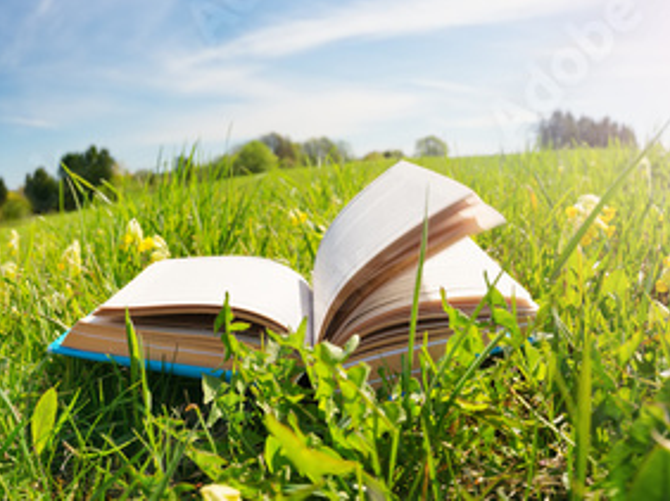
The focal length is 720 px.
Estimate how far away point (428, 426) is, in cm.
47.2
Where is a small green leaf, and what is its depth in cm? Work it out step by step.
Pixel: (305, 454)
Edges: (267, 428), (345, 473)
Size in the image = √((345 − 267)² + (473 − 428)²) = 90 px
Physical size ≈ 4.5 cm
Depth = focal length × physical size ÷ size in the image = 720 × 4.5 ÷ 90 = 36.0 cm
